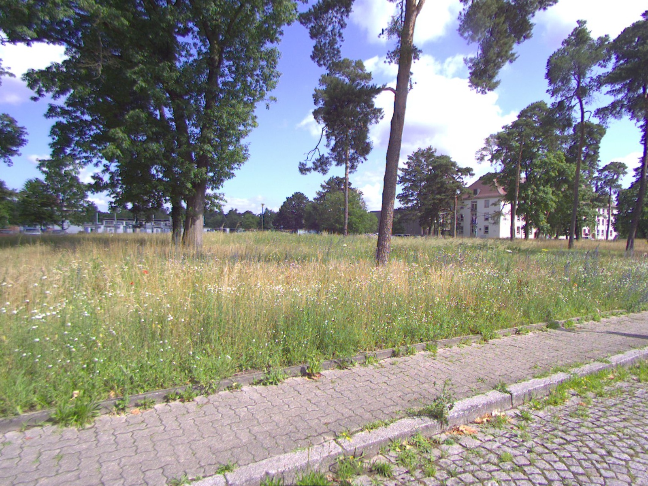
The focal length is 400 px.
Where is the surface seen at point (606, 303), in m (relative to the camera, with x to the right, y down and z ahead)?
(5.53, 1.15, 7.98)

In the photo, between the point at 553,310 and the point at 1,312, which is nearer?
the point at 1,312

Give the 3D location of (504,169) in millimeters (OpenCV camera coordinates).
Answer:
(28215, -11130, 63472)

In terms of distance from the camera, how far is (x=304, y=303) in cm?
495

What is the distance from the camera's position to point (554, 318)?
681cm

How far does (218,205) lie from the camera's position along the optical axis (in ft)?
90.6

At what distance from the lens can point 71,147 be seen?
22338 millimetres

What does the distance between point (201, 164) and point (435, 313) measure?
22645 millimetres

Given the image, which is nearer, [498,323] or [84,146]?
[498,323]

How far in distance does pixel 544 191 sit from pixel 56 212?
258 ft

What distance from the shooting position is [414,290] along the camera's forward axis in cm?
618

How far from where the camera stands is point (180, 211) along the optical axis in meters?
29.5

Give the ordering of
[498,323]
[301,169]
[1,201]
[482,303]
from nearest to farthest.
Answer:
[498,323] → [482,303] → [301,169] → [1,201]

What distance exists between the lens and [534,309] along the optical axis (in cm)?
685

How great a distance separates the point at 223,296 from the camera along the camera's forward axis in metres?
4.50

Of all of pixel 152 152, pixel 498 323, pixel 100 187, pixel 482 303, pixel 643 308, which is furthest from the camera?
pixel 100 187

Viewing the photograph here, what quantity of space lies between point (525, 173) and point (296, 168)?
60.9 metres

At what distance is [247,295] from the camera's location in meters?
5.02

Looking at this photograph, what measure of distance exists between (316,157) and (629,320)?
10.4 metres

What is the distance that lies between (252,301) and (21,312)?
2398mm

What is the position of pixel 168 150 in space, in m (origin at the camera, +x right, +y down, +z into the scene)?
(-9.35, -5.34, 23.74)

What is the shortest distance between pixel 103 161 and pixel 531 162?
198 feet

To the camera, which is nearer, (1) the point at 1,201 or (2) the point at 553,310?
(2) the point at 553,310
